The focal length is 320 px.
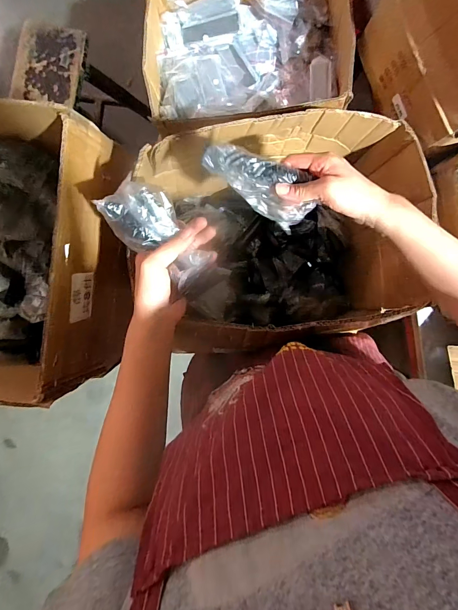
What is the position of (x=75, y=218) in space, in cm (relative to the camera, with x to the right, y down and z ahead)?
(-20.6, -12.3, 42.4)

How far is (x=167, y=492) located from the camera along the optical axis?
0.292 m

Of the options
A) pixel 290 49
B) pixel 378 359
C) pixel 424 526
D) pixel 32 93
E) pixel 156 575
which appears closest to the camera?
pixel 424 526

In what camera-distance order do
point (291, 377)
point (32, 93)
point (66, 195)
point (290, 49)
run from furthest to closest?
point (32, 93), point (290, 49), point (66, 195), point (291, 377)

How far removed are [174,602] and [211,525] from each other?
4.1 centimetres

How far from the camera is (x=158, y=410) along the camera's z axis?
0.420 m

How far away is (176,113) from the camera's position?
550 millimetres

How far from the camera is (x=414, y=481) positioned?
0.711ft

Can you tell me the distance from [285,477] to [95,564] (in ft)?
0.679

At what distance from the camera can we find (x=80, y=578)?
0.324 m

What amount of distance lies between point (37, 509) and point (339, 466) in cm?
156.5

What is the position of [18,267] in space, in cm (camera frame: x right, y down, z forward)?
(-36.5, -7.6, 56.4)

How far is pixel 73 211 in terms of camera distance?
0.417 m

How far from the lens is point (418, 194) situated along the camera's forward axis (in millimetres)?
466

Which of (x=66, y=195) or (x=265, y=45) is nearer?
(x=66, y=195)

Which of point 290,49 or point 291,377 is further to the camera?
point 290,49

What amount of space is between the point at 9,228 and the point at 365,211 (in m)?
0.557

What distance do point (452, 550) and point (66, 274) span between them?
17.36 inches

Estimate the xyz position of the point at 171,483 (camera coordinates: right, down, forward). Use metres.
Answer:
(-0.047, 0.143, 0.297)

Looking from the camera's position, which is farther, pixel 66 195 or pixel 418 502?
pixel 66 195

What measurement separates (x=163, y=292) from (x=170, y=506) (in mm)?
202

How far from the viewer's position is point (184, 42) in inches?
23.19

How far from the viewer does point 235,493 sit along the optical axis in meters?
0.255
